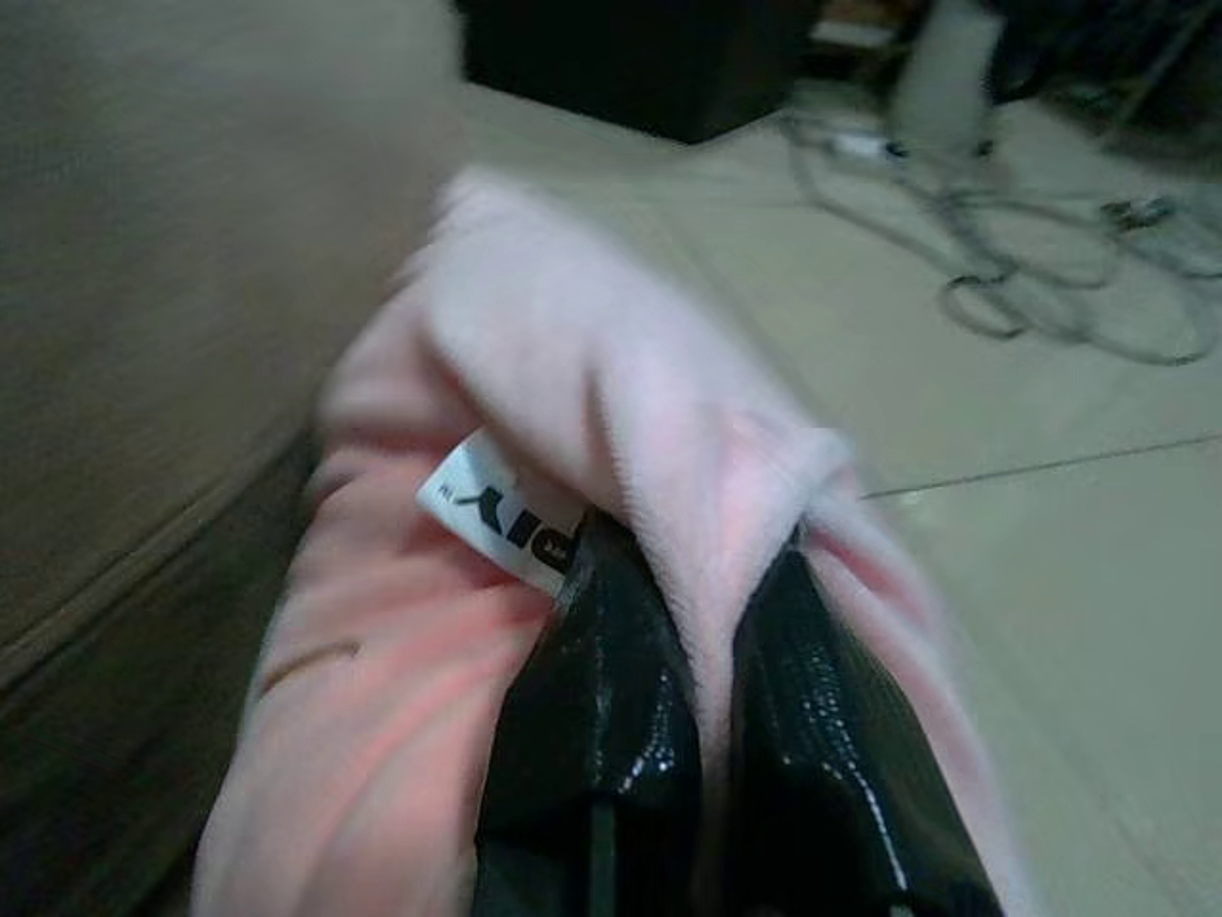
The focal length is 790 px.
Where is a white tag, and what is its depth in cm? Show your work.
Position in the image: (520, 520)
Opposite edges: (481, 551), (536, 477)
Size in pixels = √((536 - 481)² + (551 - 477)²) = 92 px
Actual size ≈ 1.3 cm
Depth = focal length · actual size / size in pixels = 790 · 1.3 / 92 = 11.2 cm
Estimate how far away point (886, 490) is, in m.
0.81
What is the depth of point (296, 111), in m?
0.20
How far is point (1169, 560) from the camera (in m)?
0.85
